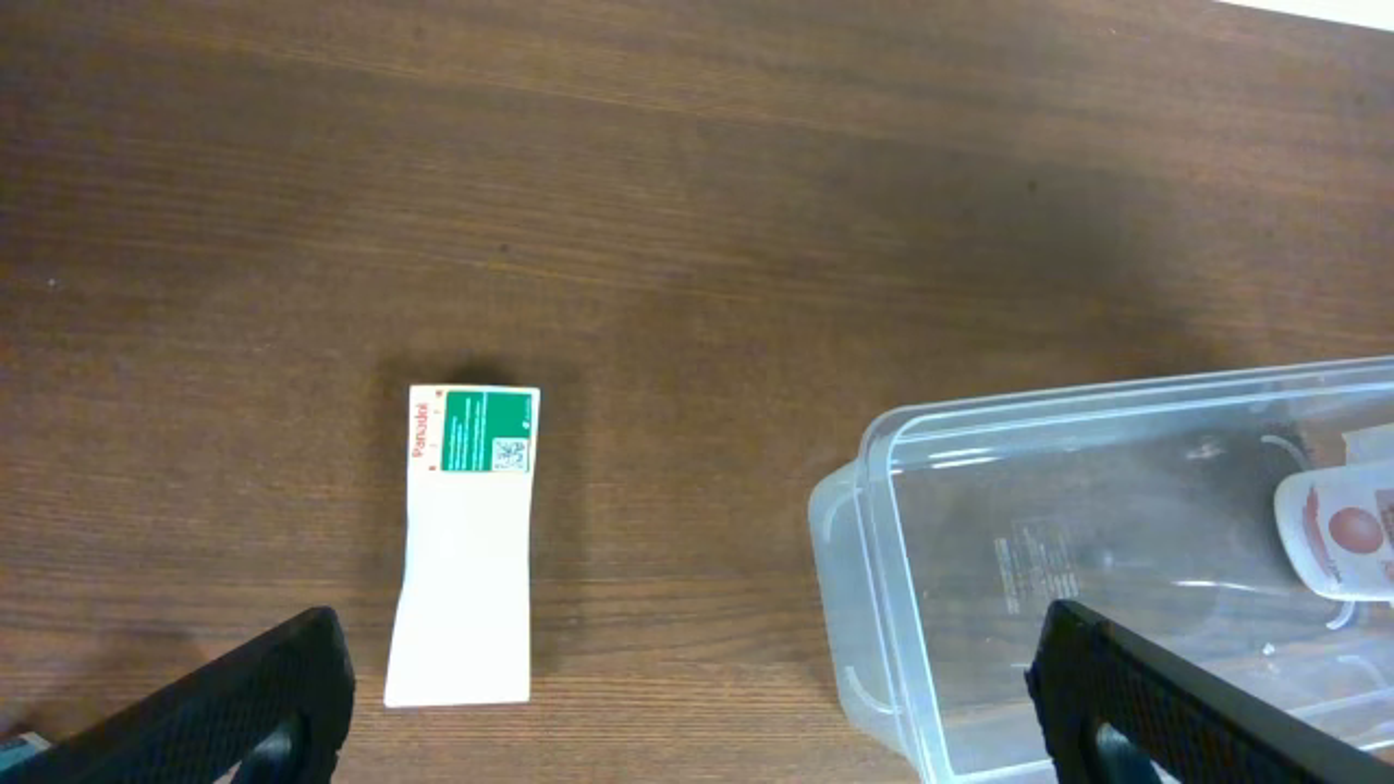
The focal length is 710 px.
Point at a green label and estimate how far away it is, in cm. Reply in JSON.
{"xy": [486, 443], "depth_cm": 27.9}
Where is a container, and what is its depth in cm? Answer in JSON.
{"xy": [1013, 501], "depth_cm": 34.5}
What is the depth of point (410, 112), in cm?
34.9
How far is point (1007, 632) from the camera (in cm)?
32.9
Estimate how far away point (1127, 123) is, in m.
0.43
